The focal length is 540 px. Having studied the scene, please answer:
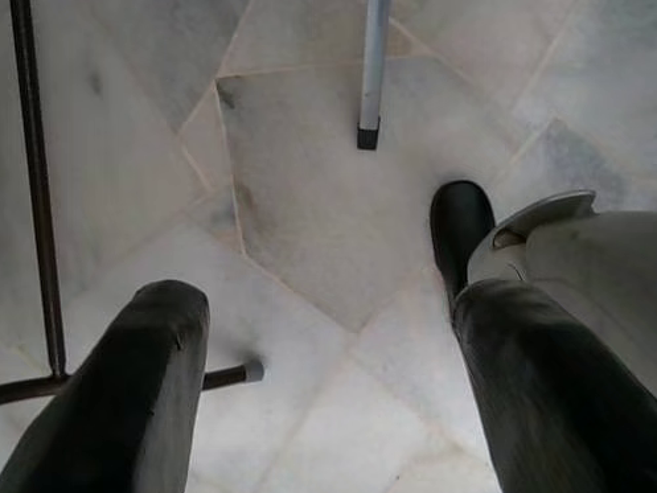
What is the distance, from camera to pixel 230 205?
64.4 cm

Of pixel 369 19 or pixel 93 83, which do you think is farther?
pixel 93 83

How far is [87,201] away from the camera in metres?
0.657

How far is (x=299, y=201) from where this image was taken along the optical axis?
0.637 m

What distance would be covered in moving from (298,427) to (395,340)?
0.558ft

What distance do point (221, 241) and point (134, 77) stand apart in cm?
21.9

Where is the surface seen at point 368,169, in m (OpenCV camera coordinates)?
(0.045, -0.088, 0.626)

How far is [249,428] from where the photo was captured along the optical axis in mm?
683

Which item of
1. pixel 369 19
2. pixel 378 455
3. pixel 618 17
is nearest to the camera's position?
pixel 369 19

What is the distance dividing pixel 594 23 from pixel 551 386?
0.628 meters

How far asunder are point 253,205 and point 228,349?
185mm

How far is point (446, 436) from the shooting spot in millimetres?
662

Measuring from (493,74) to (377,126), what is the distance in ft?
0.453

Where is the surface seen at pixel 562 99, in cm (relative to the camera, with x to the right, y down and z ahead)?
(25.2, -15.8, 60.1)

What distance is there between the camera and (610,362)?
6.9 cm

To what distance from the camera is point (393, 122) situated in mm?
617

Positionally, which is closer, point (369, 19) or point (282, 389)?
point (369, 19)

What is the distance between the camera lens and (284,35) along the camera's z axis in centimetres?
61.1

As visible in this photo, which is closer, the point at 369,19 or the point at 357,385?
the point at 369,19

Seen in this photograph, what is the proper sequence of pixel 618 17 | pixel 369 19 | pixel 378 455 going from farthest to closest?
1. pixel 378 455
2. pixel 618 17
3. pixel 369 19

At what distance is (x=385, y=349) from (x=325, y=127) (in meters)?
0.273

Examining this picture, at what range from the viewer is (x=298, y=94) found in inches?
24.40

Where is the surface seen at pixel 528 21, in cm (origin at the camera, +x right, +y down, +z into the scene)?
(21.2, -23.9, 59.2)
